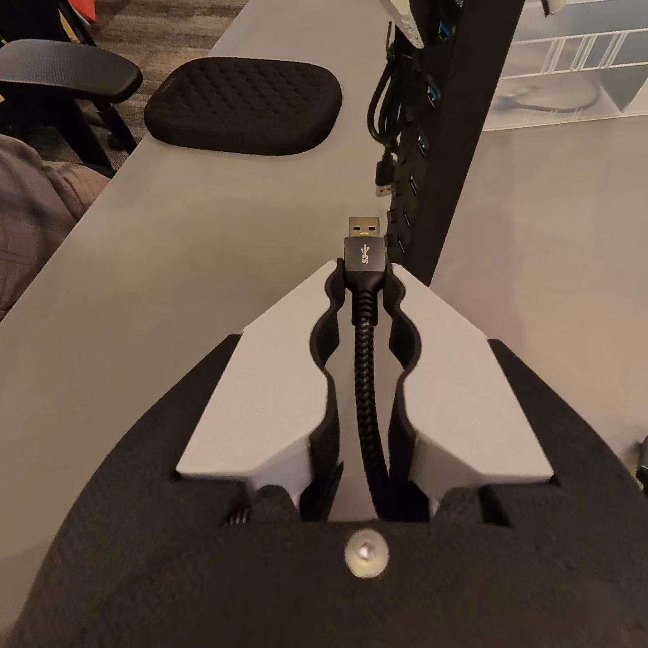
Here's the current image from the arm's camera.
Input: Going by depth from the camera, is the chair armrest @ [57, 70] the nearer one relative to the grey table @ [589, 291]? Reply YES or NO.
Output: NO.
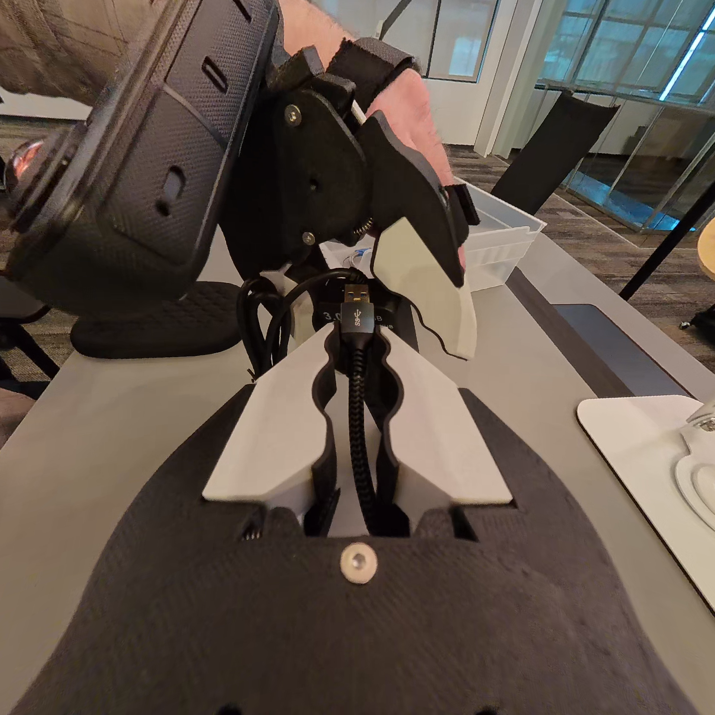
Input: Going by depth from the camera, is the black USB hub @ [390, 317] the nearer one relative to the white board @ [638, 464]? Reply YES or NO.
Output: YES.
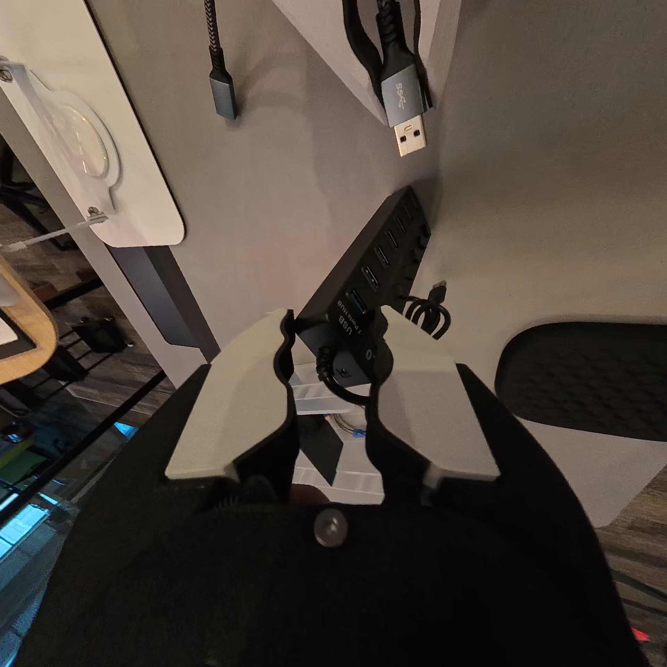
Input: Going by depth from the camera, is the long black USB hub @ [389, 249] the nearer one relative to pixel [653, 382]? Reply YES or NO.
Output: YES.
